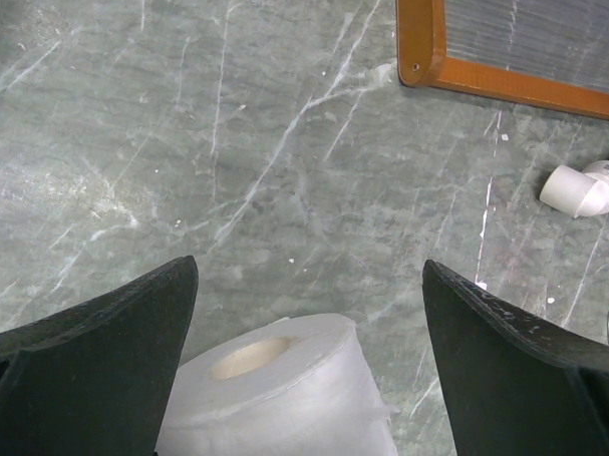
Quick one: fingertip distance to the white paper towel roll, in centimetres? Answer: about 5.3 centimetres
